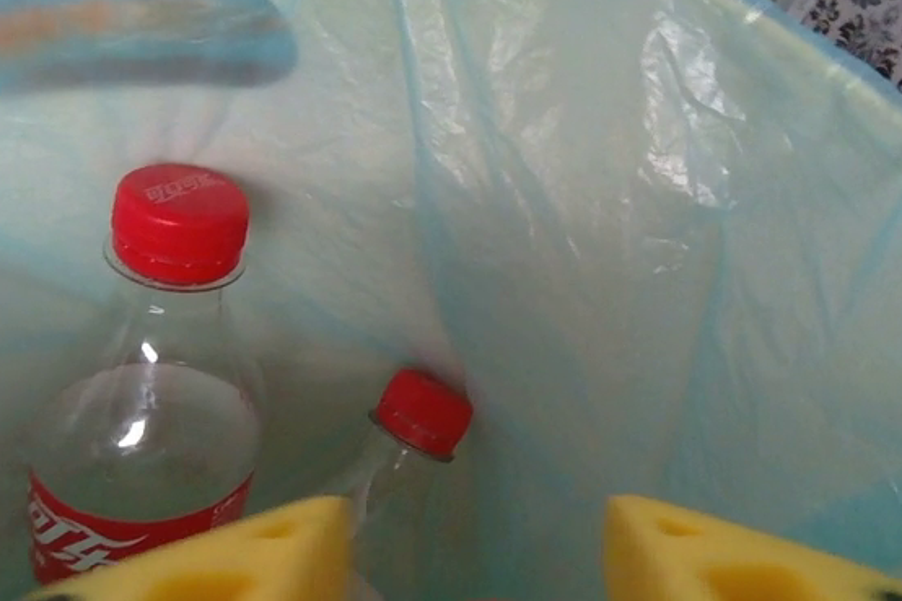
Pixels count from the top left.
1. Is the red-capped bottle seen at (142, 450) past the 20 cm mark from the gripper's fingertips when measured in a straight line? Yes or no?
No
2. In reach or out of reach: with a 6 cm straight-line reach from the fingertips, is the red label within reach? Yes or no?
No
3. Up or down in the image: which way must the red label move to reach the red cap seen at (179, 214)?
up
